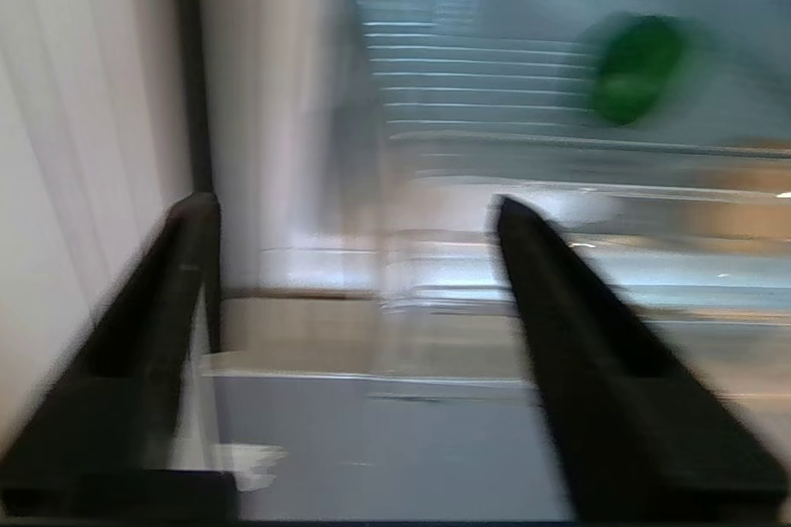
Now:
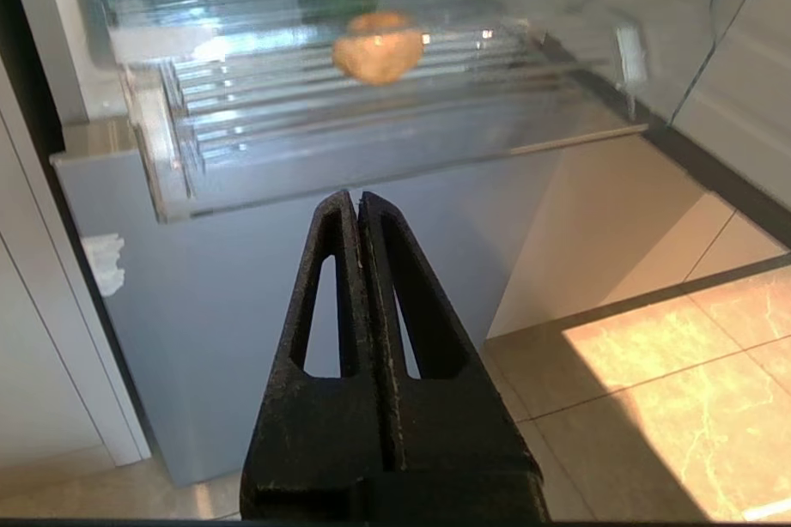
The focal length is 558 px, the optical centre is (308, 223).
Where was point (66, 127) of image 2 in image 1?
[250, 292]
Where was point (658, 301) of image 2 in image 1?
out of view
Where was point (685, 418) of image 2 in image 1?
out of view
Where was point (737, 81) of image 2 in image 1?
out of view
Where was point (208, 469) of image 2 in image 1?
out of view
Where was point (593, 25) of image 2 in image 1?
out of view
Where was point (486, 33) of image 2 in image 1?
out of view
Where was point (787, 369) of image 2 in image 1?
out of view
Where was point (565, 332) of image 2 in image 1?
out of view
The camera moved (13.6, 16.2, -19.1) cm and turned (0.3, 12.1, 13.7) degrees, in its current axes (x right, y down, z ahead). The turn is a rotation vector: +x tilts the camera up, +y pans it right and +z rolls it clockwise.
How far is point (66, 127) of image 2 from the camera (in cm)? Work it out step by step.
Same point in image 1: (250, 292)
Lens distortion: small
Without the rotation = (250, 292) rotated by (-0.3, -12.1, -13.7) degrees = (147, 325)
Shift in y = 325 - 127 = 198 px
Pixels from centre = 325 - 223 = 102 px
Depth = (focal length * move down - pixels from centre * move ahead) / shift = (558 * 16.2 - 102 * (-19.1)) / 198 = (9039.6 - (-1948.2)) / 198 = 10987.8 / 198 = 55.5 cm
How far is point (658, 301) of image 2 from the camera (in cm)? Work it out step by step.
Same point in image 1: out of view, so can't triangulate
Depth ~ 136.3 cm
